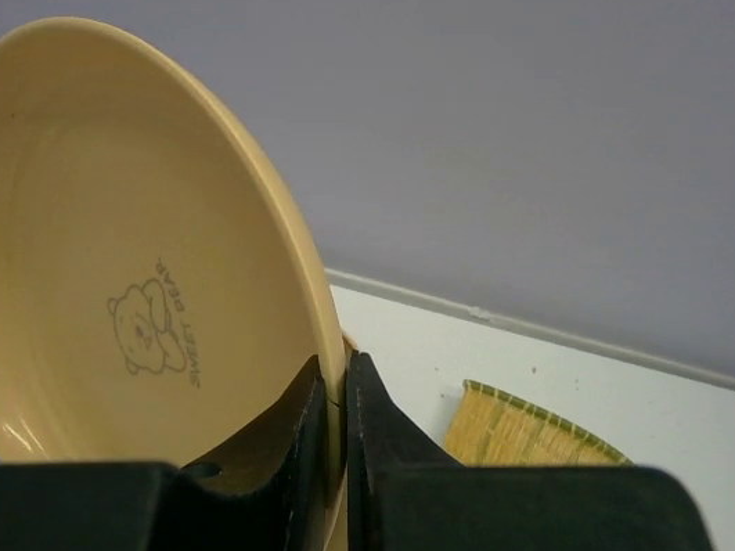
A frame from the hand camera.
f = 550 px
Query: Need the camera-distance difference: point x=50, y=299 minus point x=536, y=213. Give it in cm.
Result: -39.6 centimetres
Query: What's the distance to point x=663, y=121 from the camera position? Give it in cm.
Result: 54.8 centimetres
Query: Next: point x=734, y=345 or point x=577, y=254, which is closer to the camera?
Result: Point x=577, y=254
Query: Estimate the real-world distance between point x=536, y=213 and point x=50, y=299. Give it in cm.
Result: 51.7 centimetres
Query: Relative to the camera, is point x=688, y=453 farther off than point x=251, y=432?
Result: Yes
